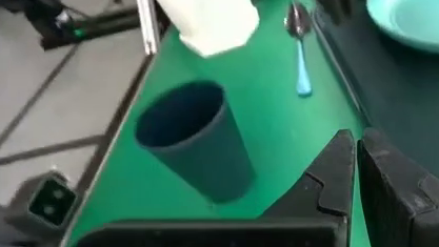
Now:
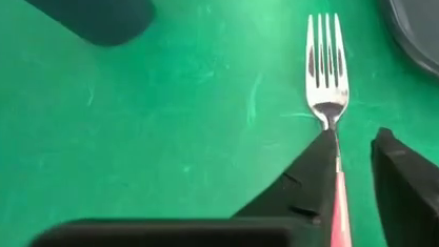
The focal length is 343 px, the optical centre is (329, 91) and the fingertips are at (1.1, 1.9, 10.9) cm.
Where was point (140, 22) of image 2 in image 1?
[245, 183]
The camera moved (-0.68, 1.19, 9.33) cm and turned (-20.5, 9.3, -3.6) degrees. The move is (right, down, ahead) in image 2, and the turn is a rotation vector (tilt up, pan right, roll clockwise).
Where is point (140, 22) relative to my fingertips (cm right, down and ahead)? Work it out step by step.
In image 1: (245, 183)
Lens distortion: small
Corrected for the turn = (245, 183) rotated by (20.5, -9.3, 3.6) degrees = (184, 52)
Disparity in x = 184 - 140 = 44 px
Pixels from centre = 184 - 329 = -145 px
Depth = (focal length * move right - pixels from centre * move ahead) / disparity = (343 * (-0.68) - (-145) * 9.33) / 44 = (-233.24 - (-1352.85)) / 44 = 1119.61 / 44 = 25.4 cm
Right of the camera ~ -14.1 cm
Down from the camera ~ -5.2 cm
From the fingertips = (right, down, depth) - fingertips = (-14.1, -5.2, 25.4) - (1.1, 1.9, 10.9) = (-15.2, -7.1, 14.5) cm
Between the fingers? no
